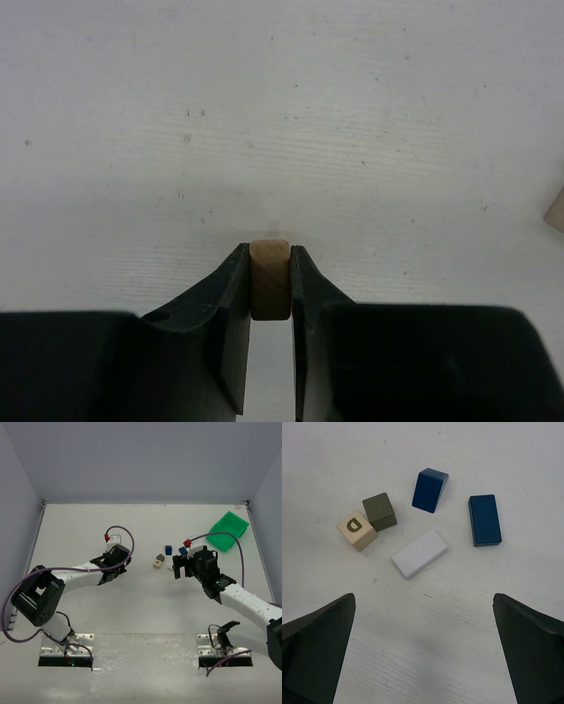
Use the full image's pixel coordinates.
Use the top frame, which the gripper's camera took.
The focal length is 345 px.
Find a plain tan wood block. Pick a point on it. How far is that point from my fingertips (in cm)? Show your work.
Where the fingertips would meet: at (268, 270), depth ≈ 14.8 cm
Plain tan wood block: at (270, 279), depth ≈ 13.1 cm
Ahead = object depth - fingertip depth = 13.1 - 14.8 = -1.7 cm
Right of the fingertips ≈ 0.2 cm
Down from the fingertips ≈ 0.1 cm
Distance = √(ahead² + right² + down²) = √((-1.7)² + 0.2² + 0.1²) = 1.7 cm
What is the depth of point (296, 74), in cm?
19.1
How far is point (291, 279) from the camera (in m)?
0.115
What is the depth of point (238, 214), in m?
0.194
